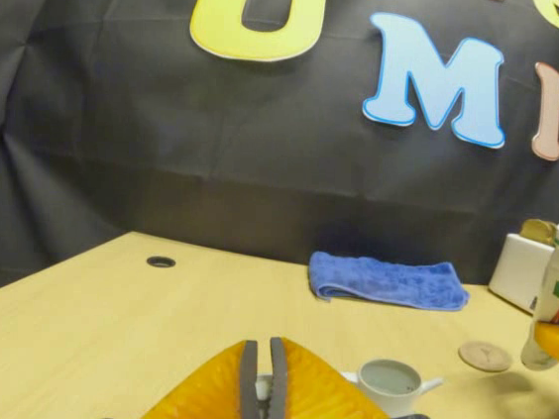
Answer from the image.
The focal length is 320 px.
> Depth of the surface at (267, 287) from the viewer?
Along the camera's viewing axis, the surface at (267, 287) is 562 millimeters out.
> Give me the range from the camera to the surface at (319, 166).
Along the camera's viewing axis, the surface at (319, 166) is 668 millimeters out.
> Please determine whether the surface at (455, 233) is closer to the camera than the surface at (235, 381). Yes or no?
No
